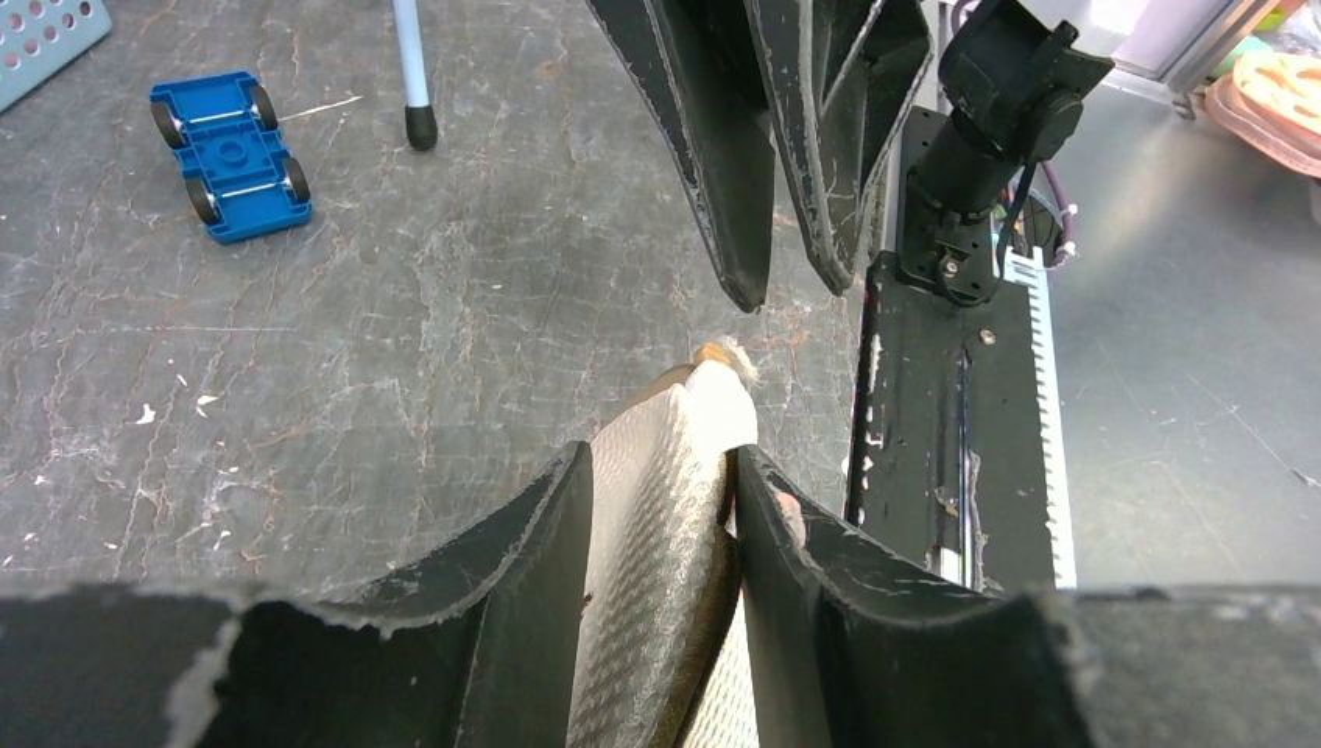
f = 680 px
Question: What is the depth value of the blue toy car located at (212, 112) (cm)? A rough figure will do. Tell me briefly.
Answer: The camera is 38 centimeters from the blue toy car located at (212, 112).

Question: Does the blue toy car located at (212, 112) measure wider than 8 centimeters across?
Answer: Nope.

